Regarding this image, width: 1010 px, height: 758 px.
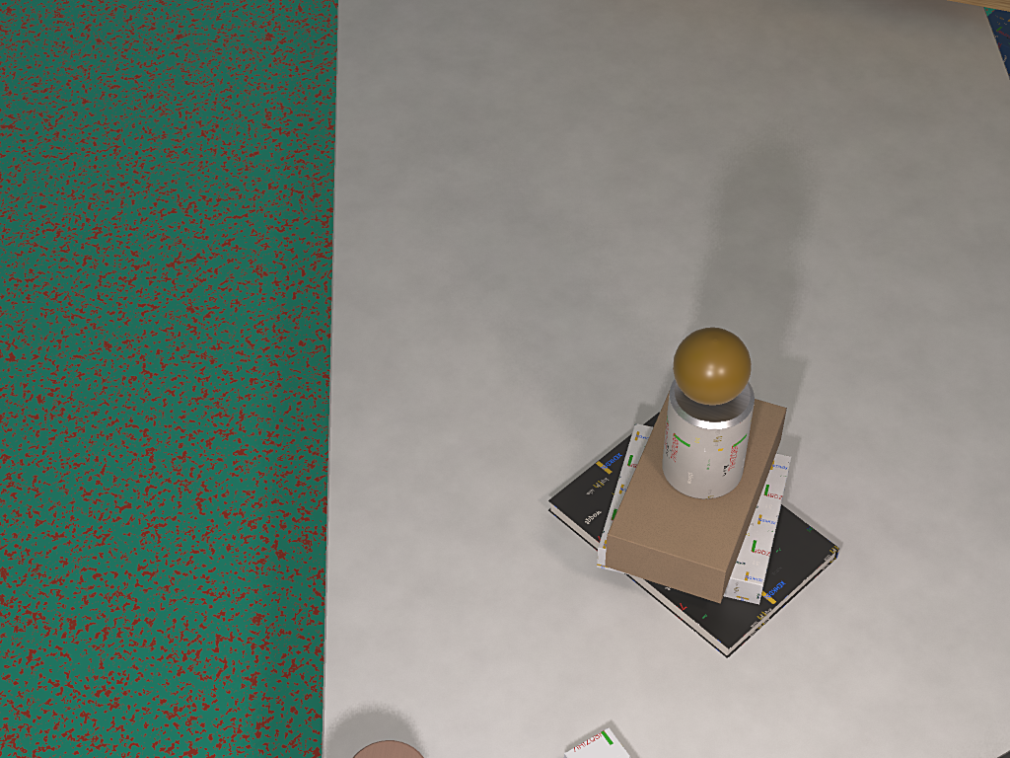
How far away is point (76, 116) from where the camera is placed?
10.045ft

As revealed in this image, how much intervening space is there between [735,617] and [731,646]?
32 millimetres

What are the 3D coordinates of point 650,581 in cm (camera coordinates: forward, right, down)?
(160.5, 13.6, 18.9)

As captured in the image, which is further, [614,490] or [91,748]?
[91,748]

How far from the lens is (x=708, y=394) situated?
4.763ft

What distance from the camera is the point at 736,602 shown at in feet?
5.21

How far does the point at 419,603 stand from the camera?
5.285 ft

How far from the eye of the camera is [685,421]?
4.875 feet

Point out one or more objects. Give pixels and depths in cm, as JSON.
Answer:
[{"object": "box", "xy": [685, 525], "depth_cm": 154.2}, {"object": "can", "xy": [706, 443], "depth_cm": 149.4}]

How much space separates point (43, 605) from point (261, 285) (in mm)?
658

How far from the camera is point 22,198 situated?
9.607 feet

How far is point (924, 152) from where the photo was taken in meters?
2.00

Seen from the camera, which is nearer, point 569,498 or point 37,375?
point 569,498

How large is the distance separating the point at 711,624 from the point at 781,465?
0.18m

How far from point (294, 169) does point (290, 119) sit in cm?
12.9

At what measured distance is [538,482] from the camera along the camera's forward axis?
5.580 feet

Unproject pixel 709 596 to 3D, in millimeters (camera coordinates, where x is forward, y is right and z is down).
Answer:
(1548, 184, 196)
